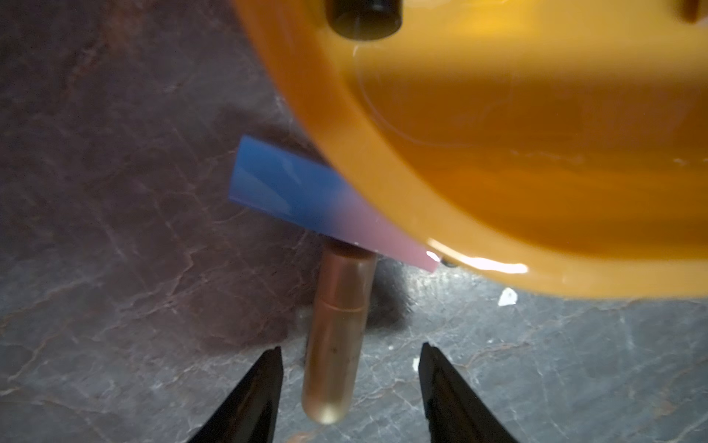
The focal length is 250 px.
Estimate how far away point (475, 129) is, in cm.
8.7
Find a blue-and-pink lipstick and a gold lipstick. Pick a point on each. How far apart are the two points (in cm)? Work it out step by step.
Blue-and-pink lipstick: pixel (291, 184), depth ≈ 7.3 cm
Gold lipstick: pixel (341, 306), depth ≈ 8.5 cm
Gap across the image ≈ 4.0 cm
Depth gap = 8.5 - 7.3 = 1.2 cm
Distance = sqrt(gap across the image^2 + depth gap^2) = sqrt(4.0^2 + 1.2^2) = 4.2 cm
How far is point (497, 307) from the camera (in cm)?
11.0
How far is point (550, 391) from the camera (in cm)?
12.4
